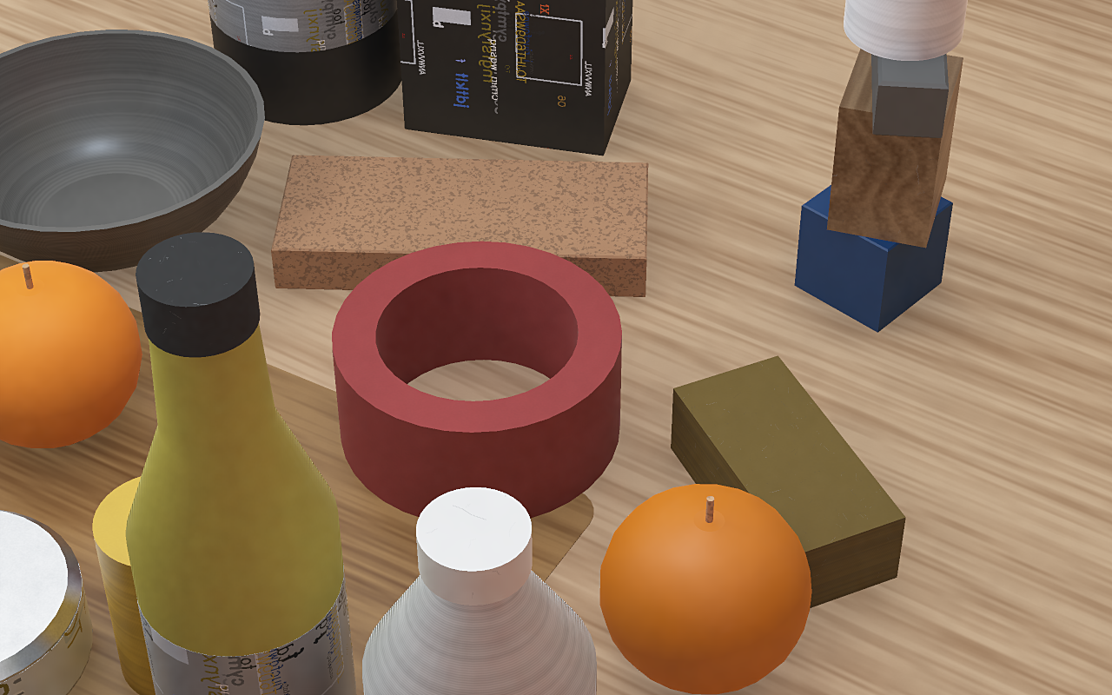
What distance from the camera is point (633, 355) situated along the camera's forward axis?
34.53 inches

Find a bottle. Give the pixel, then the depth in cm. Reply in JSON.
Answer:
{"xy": [229, 498], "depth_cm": 58.3}

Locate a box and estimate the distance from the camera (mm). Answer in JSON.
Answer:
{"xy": [454, 205], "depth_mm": 916}

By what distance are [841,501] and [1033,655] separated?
0.085 meters

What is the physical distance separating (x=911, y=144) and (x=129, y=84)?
356 mm

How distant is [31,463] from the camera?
832 mm

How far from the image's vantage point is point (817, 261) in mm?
891

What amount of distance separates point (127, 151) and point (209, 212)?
101 millimetres

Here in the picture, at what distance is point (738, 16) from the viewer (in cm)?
106.3

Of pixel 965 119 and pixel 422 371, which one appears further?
pixel 965 119

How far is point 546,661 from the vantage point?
578mm

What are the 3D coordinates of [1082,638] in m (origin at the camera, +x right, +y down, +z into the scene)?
(0.185, 0.102, 0.764)

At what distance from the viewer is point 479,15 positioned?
94.3cm

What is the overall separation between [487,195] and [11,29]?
287 mm

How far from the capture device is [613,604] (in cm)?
72.2

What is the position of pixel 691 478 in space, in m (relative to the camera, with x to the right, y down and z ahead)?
(0.051, 0.050, 0.825)

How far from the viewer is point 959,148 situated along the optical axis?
0.981 m

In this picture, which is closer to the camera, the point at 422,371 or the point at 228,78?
the point at 422,371

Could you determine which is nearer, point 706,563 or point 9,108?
point 706,563
